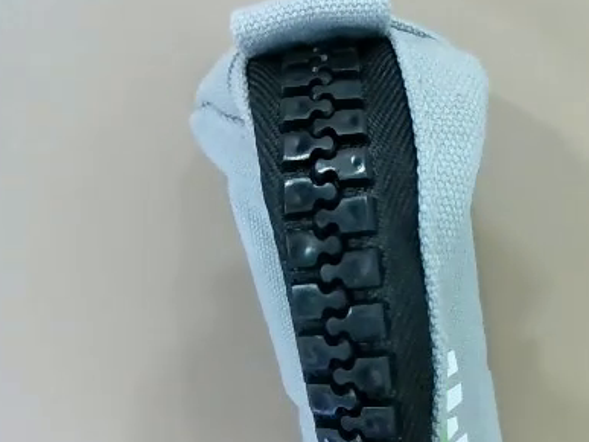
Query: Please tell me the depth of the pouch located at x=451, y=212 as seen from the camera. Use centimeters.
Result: Approx. 8.9 centimeters
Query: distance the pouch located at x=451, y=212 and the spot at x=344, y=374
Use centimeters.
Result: Approx. 3.2 centimeters
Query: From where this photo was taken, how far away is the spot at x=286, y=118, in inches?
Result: Approx. 3.2 inches
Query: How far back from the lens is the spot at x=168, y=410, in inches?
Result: Approx. 7.9 inches
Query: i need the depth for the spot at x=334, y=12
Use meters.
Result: Approx. 0.088 meters
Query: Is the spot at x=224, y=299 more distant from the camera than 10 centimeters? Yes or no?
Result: Yes
